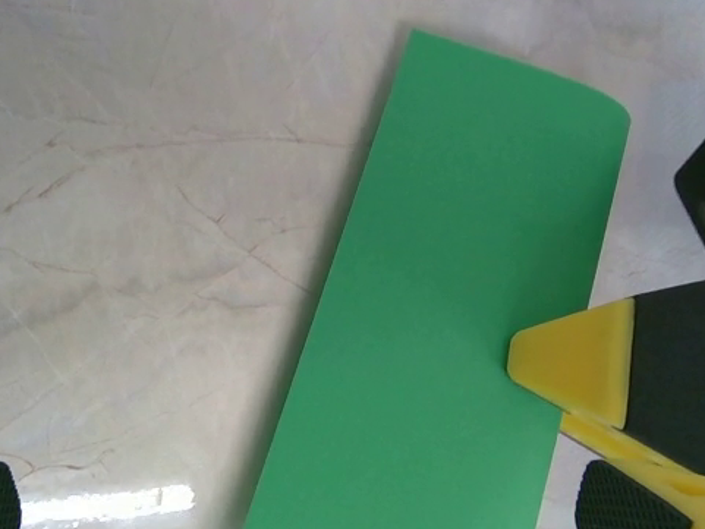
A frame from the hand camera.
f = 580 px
Q: In this image, is the green paper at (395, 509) less than 0.06 meters from the tips of the fingers?
A: No.
